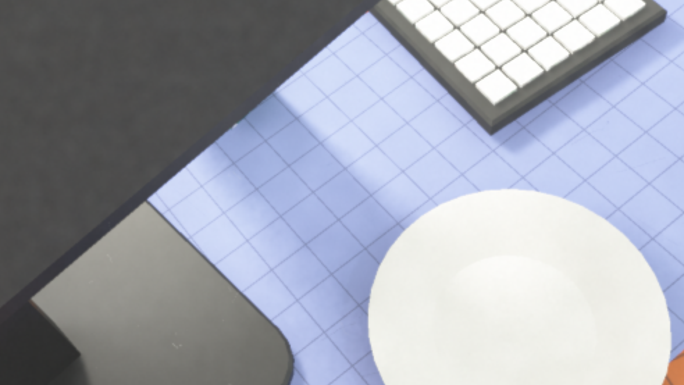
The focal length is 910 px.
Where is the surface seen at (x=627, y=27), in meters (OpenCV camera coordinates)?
(0.165, -0.096, 0.537)

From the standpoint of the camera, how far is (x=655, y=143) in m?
0.513

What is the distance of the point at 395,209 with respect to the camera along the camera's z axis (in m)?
0.509

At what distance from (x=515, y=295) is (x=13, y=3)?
11.49 inches

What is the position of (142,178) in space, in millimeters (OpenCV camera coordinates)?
(-88, -6, 399)

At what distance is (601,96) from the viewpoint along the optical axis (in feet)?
1.745

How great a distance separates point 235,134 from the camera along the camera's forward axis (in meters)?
0.544

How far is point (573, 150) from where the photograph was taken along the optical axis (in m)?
0.516

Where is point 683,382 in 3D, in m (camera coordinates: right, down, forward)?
(0.162, 0.091, 0.449)

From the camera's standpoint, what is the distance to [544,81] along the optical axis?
20.62 inches

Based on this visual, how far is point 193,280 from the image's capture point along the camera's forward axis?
1.601 ft

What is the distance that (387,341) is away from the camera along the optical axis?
0.455 meters

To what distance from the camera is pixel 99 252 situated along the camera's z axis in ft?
1.646
